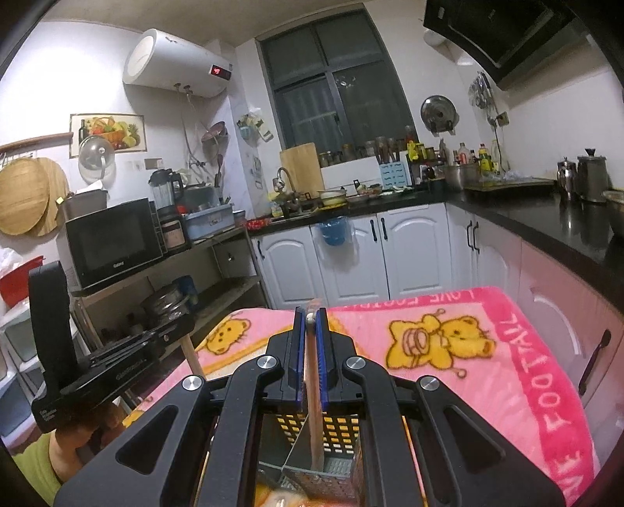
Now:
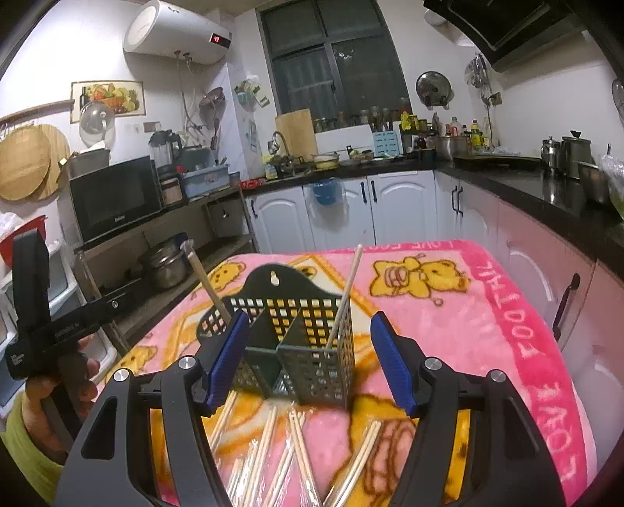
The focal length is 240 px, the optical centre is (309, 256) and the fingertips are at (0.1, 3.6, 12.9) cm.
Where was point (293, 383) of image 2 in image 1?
[301, 486]
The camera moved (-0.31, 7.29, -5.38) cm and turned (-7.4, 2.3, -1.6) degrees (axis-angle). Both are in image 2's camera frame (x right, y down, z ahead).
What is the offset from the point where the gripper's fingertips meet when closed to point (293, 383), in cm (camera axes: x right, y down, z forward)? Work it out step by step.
Match in image 1: (301, 486)
Lens distortion: too large to triangulate
Depth ≈ 24.4 cm
Right of the camera ≈ -1.9 cm
Down from the camera ≈ 14.3 cm
From the fingertips = (right, down, depth) − fingertips = (-1.9, 14.3, 24.4) − (0.1, 3.6, 12.9) = (-2.0, 10.7, 11.5) cm
Between the fingers? no
